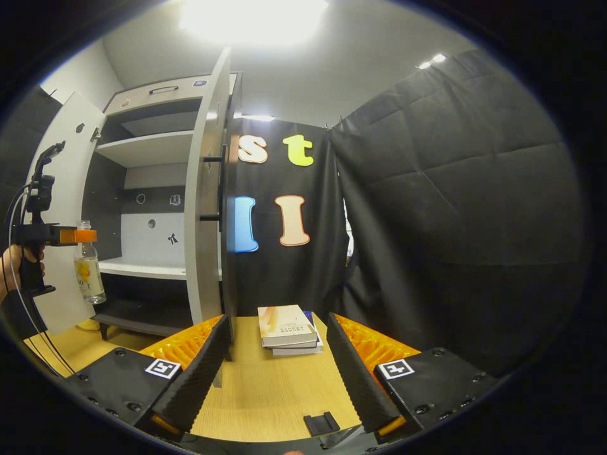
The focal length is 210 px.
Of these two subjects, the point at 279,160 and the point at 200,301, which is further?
the point at 279,160

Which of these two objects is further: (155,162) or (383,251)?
(383,251)

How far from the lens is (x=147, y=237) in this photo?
0.637 meters

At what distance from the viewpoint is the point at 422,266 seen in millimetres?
688

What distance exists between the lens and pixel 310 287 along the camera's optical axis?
42.61 inches

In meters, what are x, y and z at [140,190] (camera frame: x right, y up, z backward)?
(-0.680, 0.187, -0.629)

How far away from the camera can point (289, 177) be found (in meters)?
1.129

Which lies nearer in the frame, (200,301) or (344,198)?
(200,301)

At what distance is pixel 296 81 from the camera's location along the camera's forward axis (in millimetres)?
1162

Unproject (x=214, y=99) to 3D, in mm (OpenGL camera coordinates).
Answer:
(-160, 283, -283)

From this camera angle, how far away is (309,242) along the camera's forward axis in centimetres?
111.5

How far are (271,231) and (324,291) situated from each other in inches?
19.42

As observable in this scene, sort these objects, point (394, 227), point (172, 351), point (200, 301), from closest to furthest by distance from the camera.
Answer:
1. point (172, 351)
2. point (200, 301)
3. point (394, 227)

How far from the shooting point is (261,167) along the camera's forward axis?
1074 mm

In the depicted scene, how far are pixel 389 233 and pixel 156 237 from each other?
3.319 ft

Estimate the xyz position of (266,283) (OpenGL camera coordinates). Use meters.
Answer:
(-0.187, -0.330, -0.986)

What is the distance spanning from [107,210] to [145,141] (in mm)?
356

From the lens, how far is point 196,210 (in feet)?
0.822

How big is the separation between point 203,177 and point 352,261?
1024mm

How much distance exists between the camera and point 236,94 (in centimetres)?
48.4

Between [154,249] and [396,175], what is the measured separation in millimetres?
1080

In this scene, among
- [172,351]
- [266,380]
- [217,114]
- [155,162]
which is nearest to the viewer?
[172,351]

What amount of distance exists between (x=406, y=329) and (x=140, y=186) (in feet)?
4.452
